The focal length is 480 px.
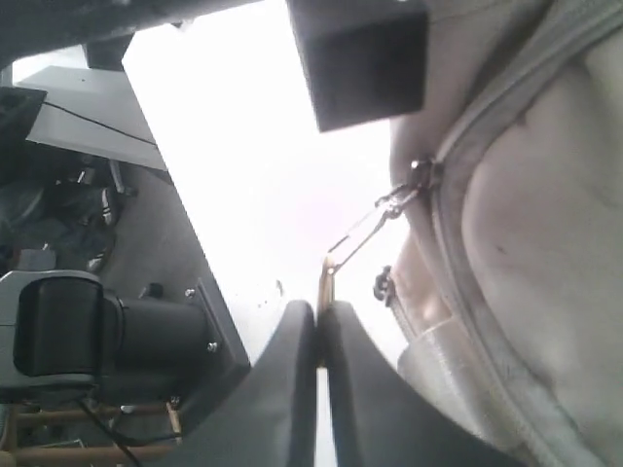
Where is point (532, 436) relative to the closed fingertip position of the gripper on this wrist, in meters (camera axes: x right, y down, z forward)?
(0.056, 0.025, 0.006)

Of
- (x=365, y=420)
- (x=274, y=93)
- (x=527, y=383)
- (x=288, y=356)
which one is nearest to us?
(x=365, y=420)

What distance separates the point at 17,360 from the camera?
327mm

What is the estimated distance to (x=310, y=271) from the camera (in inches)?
15.37

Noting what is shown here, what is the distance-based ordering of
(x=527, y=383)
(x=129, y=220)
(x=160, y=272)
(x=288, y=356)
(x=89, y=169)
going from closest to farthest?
(x=288, y=356) < (x=527, y=383) < (x=160, y=272) < (x=129, y=220) < (x=89, y=169)

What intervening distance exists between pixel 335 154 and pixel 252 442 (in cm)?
35.0

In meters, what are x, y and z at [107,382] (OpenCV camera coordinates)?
(-0.153, 0.128, 0.366)

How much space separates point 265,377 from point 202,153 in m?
0.509

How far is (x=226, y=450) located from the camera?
0.204ft

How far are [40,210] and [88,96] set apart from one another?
5.381ft

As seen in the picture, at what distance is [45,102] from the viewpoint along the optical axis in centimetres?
187.7

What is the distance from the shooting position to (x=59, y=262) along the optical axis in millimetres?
3327

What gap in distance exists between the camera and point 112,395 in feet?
1.240

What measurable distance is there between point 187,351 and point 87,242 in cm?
308.6

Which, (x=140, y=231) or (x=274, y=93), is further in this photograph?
(x=140, y=231)

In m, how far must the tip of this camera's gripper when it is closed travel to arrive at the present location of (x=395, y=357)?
0.212

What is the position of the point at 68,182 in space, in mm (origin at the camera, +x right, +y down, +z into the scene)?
(-1736, -223, 3481)

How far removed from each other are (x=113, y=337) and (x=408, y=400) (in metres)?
0.340

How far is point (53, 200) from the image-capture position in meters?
3.399

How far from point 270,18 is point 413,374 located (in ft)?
1.535

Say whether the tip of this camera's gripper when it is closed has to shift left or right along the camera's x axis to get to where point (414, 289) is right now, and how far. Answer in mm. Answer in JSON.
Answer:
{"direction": "right", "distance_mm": 32}

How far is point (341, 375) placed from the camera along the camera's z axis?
0.085 metres

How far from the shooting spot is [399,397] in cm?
7.6

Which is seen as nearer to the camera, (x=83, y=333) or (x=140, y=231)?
(x=83, y=333)

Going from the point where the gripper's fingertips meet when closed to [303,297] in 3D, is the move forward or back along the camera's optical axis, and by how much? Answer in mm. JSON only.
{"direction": "forward", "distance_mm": 269}

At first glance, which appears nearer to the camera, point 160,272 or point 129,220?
point 160,272

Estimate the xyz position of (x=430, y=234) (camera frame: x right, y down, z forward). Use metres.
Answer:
(0.037, 0.007, 0.147)
